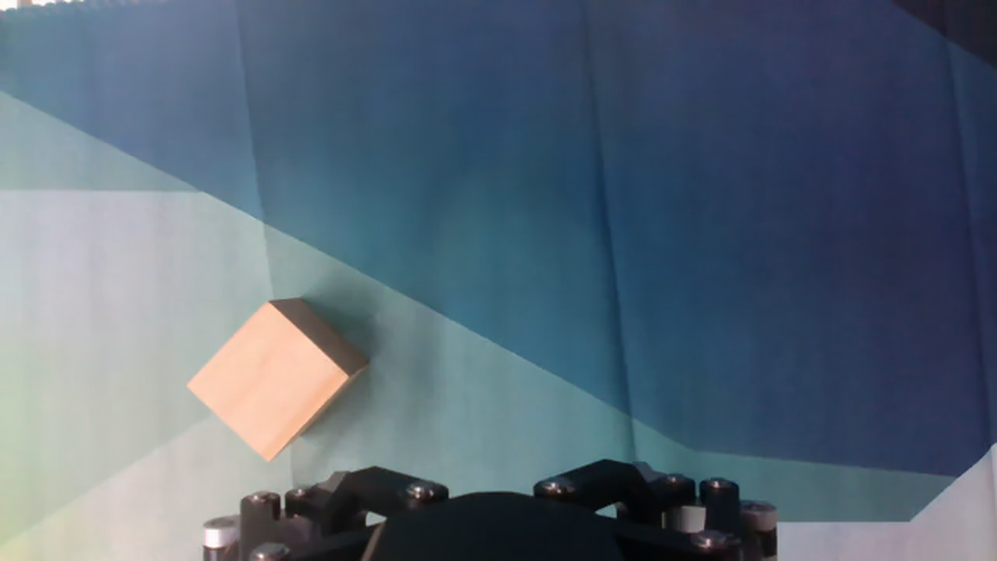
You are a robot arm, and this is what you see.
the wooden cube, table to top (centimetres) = 6
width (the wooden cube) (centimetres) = 7
